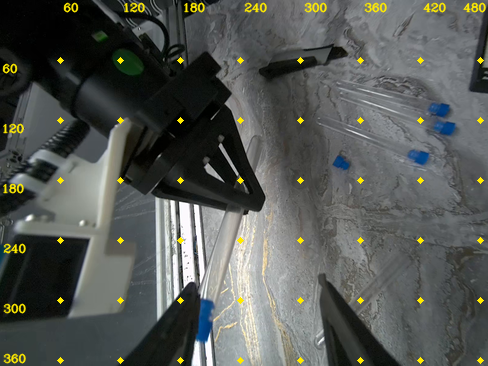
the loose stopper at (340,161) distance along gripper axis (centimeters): 21.3
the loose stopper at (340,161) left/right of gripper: right
